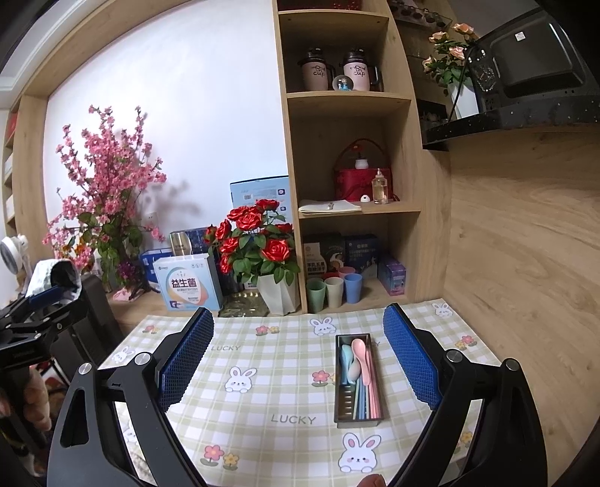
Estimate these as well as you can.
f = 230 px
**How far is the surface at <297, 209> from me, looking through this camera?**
Estimated at 69.6 cm.

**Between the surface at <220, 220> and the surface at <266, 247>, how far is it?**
Approximately 52.1 cm.

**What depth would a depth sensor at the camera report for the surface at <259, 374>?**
Depth: 53.6 cm.

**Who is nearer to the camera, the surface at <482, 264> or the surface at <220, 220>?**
I'd say the surface at <482, 264>.

